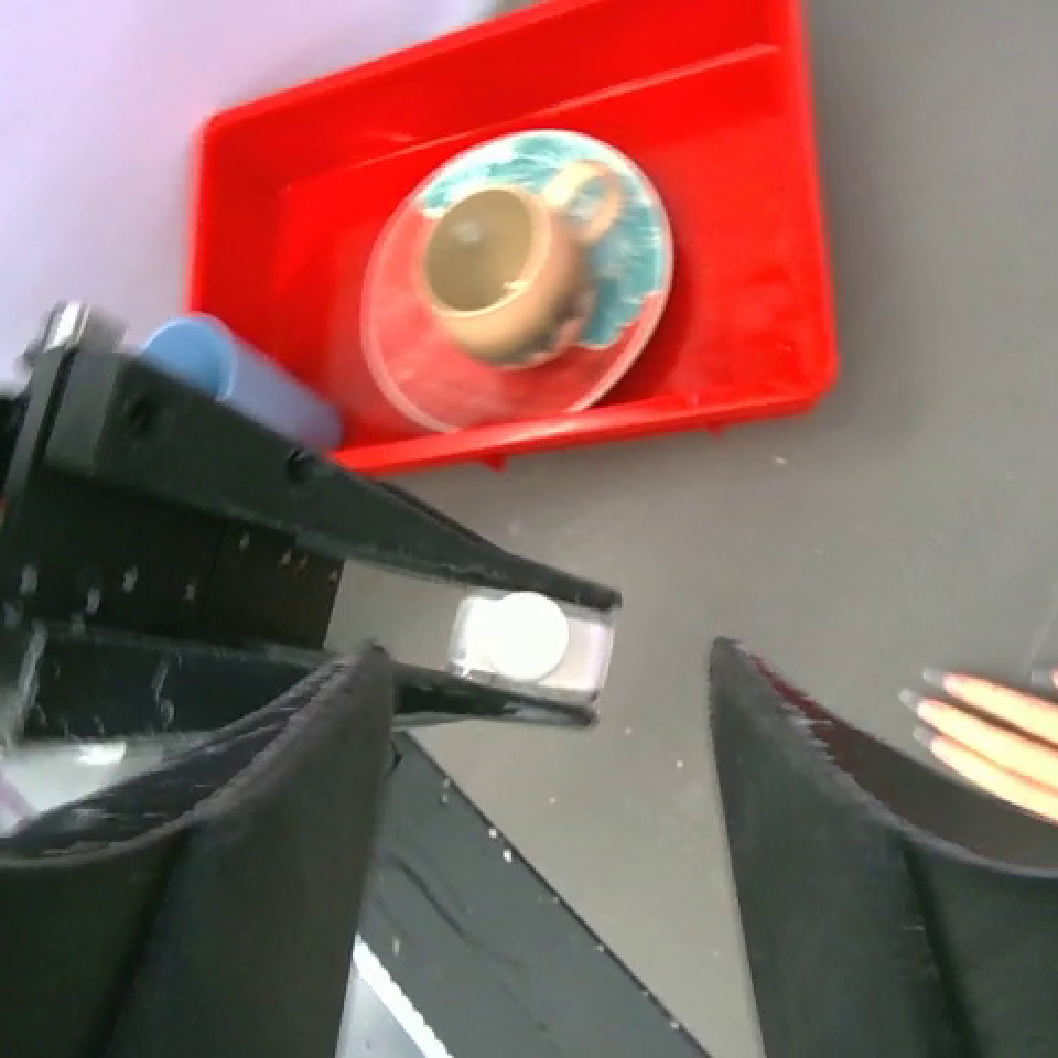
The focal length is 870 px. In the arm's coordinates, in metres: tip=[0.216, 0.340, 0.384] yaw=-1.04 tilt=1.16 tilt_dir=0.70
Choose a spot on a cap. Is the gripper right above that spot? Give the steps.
Cap: at (519, 635)
Where the gripper would land: (791, 730)
Error right in the picture ≈ -0.020 m
Error up in the picture ≈ 0.008 m
Picture right, in the arm's axes = (cos(yaw), sin(yaw)) = (cos(-1.04), sin(-1.04)) = (0.506, -0.862)
Picture up, in the arm's axes = (-sin(yaw), cos(yaw)) = (0.862, 0.506)
Move = error right × picture right + error up × picture up = -0.020 × (0.506, -0.862) + 0.008 × (0.862, 0.506) = (-0.003, 0.021) m
Goal = tip + move = (0.216, 0.340) + (-0.003, 0.021) = (0.213, 0.361) m
Length of the move = √((-0.003)² + 0.021²) = 0.021 m
Lined up (within 0.02 m)? 0.021 ≥ 0.02, so no
